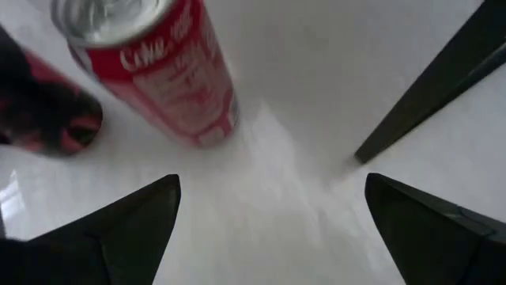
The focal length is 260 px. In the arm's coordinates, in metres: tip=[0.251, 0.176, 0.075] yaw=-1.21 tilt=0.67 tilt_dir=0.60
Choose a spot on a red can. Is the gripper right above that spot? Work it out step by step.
Red can: at (154, 62)
Spot straight below the gripper: (289, 199)
Offset right in the picture: about -0.048 m
Offset up in the picture: about 0.048 m
Picture right, in the arm's axes = (cos(yaw), sin(yaw)) = (cos(-1.21), sin(-1.21)) = (0.353, -0.936)
Picture up, in the arm's axes = (-sin(yaw), cos(yaw)) = (0.936, 0.353)
Move = offset right * picture right + offset up * picture up = -0.048 * (0.353, -0.936) + 0.048 * (0.936, 0.353) = (0.028, 0.062) m
New position = tip + move = (0.251, 0.176) + (0.028, 0.062) = (0.279, 0.238) m
Distance to move = sqrt(0.028^2 + 0.062^2) = 0.068 m
Lined up (within 0.02 m)? 0.068 >= 0.02, so no
